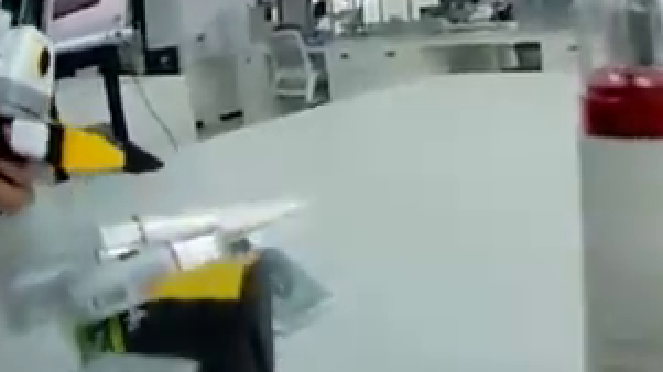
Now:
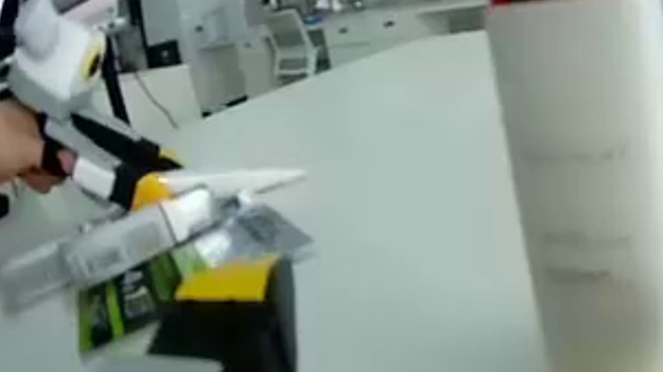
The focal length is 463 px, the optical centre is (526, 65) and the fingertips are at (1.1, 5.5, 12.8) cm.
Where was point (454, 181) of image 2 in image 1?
[471, 238]
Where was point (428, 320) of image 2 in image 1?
out of view
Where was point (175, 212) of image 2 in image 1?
[185, 253]
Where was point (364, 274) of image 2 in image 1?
[382, 331]
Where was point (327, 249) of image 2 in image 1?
[343, 301]
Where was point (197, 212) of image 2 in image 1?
[206, 254]
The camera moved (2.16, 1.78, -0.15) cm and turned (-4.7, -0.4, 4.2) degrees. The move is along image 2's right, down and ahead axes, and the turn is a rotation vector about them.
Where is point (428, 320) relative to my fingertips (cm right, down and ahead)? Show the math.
Same point in image 1: out of view, so can't triangulate
Depth ≈ 16.0 cm
Right of the camera ≈ -3.9 cm
Down from the camera ≈ 10.1 cm
Offset = (right, down, depth) - fingertips = (-3.9, 10.1, 16.0) - (1.1, 5.5, 12.8) = (-5.0, 4.6, 3.2) cm
Would closing now pinch that exact spot? no
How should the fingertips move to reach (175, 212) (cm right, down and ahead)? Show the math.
Same point in image 1: (185, 253)
Lens distortion: too large to triangulate
Depth ≈ 20.4 cm
Right of the camera ≈ -20.7 cm
Down from the camera ≈ 8.7 cm
Offset = (right, down, depth) - fingertips = (-20.7, 8.7, 20.4) - (1.1, 5.5, 12.8) = (-21.8, 3.2, 7.6) cm
Would closing now pinch that exact spot? no
